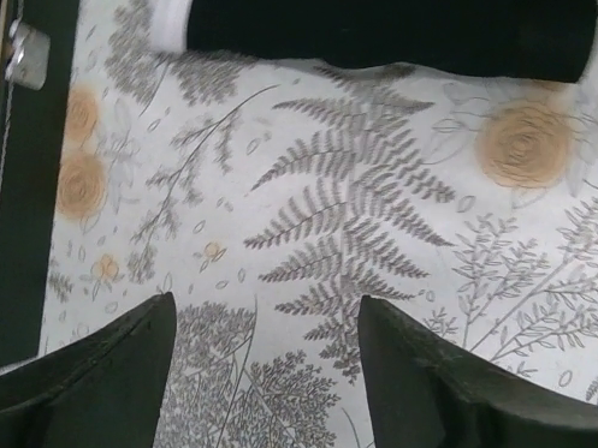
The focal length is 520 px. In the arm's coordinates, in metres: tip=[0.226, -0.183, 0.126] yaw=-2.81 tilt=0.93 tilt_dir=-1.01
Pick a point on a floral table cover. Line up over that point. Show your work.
Floral table cover: pixel (286, 186)
Going straight down, the gripper lands at: (332, 288)
Offset right in the picture ≈ -0.023 m
Offset up in the picture ≈ 0.052 m
Picture right, in the arm's axes = (cos(yaw), sin(yaw)) = (cos(-2.81), sin(-2.81)) = (-0.946, -0.326)
Picture up, in the arm's axes = (-sin(yaw), cos(yaw)) = (0.326, -0.946)
Move = offset right × picture right + offset up × picture up = -0.023 × (-0.946, -0.326) + 0.052 × (0.326, -0.946) = (0.039, -0.042) m
Target = tip + move = (0.226, -0.183) + (0.039, -0.042) = (0.265, -0.225) m
Distance to move = √(0.039² + (-0.042)²) = 0.057 m
Lined up already (within 0.02 m)? 0.057 ≥ 0.02, so no
